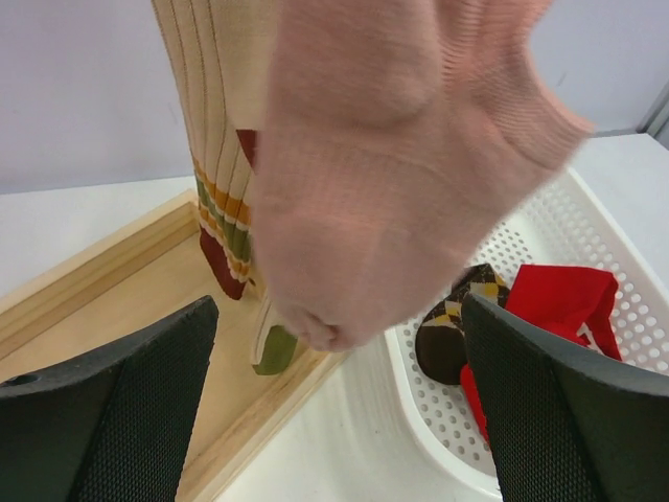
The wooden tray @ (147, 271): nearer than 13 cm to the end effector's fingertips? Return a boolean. False
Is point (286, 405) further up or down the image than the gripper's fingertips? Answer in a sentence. In the image, point (286, 405) appears further down.
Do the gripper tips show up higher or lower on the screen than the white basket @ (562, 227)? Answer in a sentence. The gripper tips are lower in the picture.
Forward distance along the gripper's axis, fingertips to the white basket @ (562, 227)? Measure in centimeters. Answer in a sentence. That'd be 21.8 cm.
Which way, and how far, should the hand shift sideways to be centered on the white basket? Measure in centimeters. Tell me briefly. Should be 24.2 cm right.
